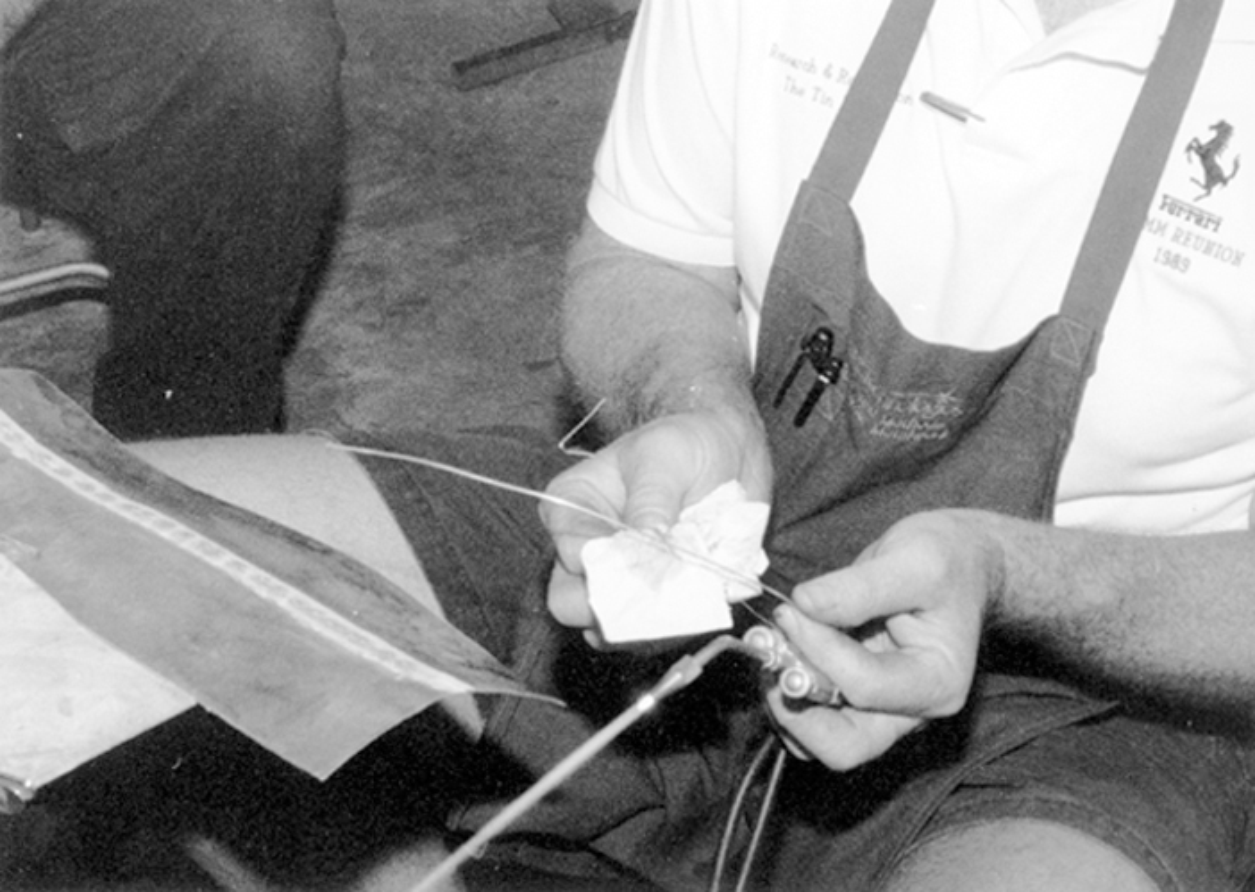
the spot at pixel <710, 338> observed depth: 134.4 centimeters
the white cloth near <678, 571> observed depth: 104.5 centimeters
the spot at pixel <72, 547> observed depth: 105.6 centimeters
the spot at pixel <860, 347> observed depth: 126.2 centimeters
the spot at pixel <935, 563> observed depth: 108.6 centimeters
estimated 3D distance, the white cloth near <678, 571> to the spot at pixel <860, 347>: 26.3 centimeters
